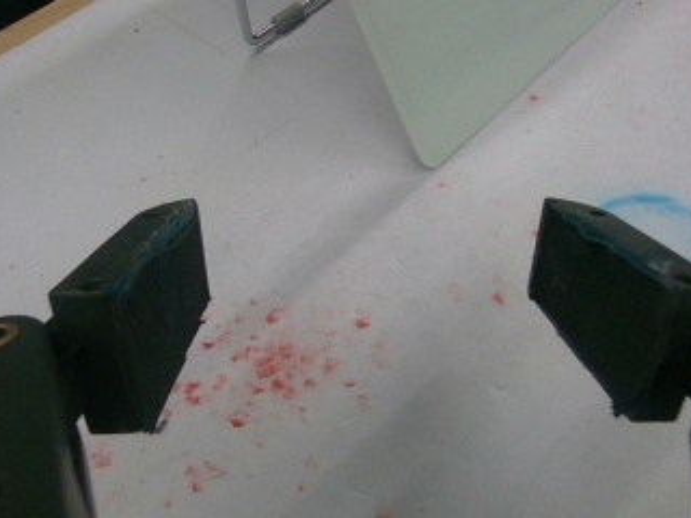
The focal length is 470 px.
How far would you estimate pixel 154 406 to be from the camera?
8.2 cm

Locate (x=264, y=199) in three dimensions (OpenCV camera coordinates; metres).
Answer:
(-0.035, -0.025, 0.202)

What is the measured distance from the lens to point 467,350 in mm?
148

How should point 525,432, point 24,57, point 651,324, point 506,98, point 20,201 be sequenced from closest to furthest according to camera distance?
point 651,324 → point 525,432 → point 506,98 → point 20,201 → point 24,57

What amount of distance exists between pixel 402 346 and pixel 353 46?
17.3 cm

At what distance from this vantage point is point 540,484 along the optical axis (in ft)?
0.406

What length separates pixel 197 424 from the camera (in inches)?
6.00

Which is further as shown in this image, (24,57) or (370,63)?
(24,57)

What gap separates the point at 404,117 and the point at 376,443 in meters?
0.114

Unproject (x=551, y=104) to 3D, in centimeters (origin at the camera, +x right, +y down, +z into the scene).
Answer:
(8.7, -6.5, 19.7)

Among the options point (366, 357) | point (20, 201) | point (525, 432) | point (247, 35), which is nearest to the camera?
point (525, 432)

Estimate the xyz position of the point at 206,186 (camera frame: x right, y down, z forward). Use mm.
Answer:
(-63, -33, 214)

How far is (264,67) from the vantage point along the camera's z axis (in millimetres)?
255

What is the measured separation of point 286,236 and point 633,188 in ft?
0.427

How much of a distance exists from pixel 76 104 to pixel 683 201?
0.305 meters

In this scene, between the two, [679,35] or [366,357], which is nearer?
[366,357]

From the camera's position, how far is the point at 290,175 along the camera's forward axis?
20.6 cm

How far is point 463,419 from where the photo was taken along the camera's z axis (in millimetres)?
137

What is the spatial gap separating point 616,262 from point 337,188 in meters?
0.127

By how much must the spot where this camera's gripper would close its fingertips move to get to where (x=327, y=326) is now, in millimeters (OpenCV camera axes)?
(-11, 28, 55)

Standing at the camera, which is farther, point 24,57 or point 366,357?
point 24,57

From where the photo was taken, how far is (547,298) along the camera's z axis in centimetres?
10.5

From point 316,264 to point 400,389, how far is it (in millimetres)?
57

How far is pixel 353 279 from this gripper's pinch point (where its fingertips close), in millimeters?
64

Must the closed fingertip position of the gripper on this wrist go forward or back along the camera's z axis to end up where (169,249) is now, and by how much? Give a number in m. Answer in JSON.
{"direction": "back", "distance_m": 0.017}

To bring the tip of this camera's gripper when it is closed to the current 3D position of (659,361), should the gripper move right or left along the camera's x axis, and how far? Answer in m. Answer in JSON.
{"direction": "right", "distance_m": 0.047}

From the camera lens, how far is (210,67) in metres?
0.267
